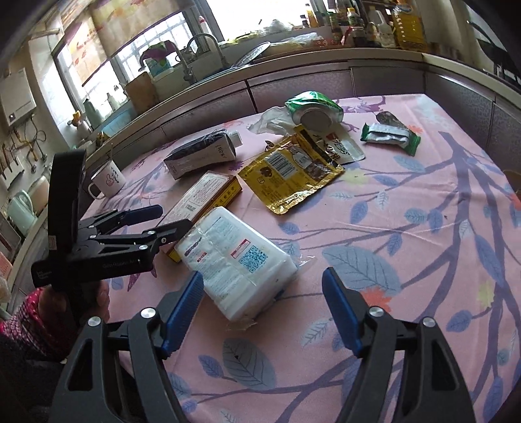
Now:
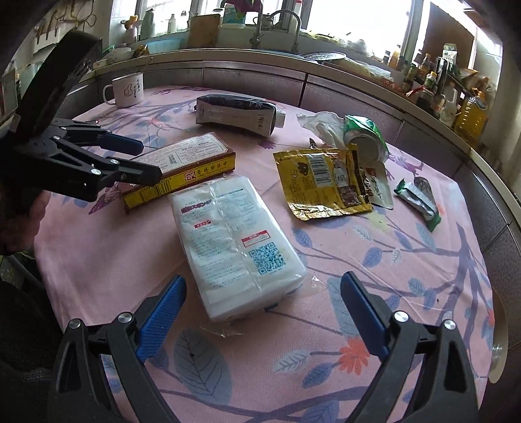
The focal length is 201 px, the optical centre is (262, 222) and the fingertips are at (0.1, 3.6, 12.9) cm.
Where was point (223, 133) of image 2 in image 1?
[210, 171]
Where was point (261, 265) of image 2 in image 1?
[250, 266]
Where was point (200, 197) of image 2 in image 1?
[193, 239]
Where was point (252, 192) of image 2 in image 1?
[228, 215]
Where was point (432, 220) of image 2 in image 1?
[410, 144]
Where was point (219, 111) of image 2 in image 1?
[185, 161]
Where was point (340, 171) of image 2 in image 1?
[300, 154]
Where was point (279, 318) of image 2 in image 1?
[290, 301]
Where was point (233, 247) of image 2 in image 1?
[227, 263]
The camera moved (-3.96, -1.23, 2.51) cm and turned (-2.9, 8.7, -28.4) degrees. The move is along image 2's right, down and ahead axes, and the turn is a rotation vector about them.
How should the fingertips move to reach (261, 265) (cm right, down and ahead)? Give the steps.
Same point in image 1: (250, 266)
Lens distortion: small
With the camera's turn undone = (250, 266) rotated by (2.9, -8.7, 28.4) degrees = (203, 238)
Disparity in x = 203 - 261 = -58 px
Pixels from centre = 203 - 262 = -59 px
Depth = (focal length * move right - pixels from centre * move ahead) / disparity = (201 * (-3.96) - (-59) * 2.51) / (-58) = (-795.96 - (-148.09)) / (-58) = -647.87 / (-58) = 11.2 cm
Right of the camera = (x - centre x) * depth / focal length = (261 - 262) * 11.2 / 201 = -0.1 cm
Down from the camera = (y - centre y) * depth / focal length = (265 - 222) * 11.2 / 201 = 2.4 cm
From the fingertips = (right, down, depth) - fingertips = (-0.1, 2.4, 11.2) - (0.1, 3.6, 12.9) = (-0.2, -1.2, -1.7) cm
Is that point where the fingertips would close? maybe
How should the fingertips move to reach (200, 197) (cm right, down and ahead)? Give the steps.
Same point in image 1: (193, 239)
Lens distortion: small
With the camera's turn undone = (193, 239) rotated by (2.9, -8.7, 28.4) degrees = (161, 185)
Disparity in x = 161 - 200 = -39 px
Pixels from centre = 161 - 262 = -101 px
Depth = (focal length * move right - pixels from centre * move ahead) / disparity = (201 * (-3.96) - (-101) * 2.51) / (-39) = (-795.96 - (-253.51)) / (-39) = -542.45 / (-39) = 13.9 cm
Right of the camera: about -4.5 cm
Down from the camera: about -1.8 cm
From the fingertips = (right, down, depth) - fingertips = (-4.5, -1.8, 13.9) - (0.1, 3.6, 12.9) = (-4.6, -5.4, 1.0) cm
Is that point where the fingertips would close? no
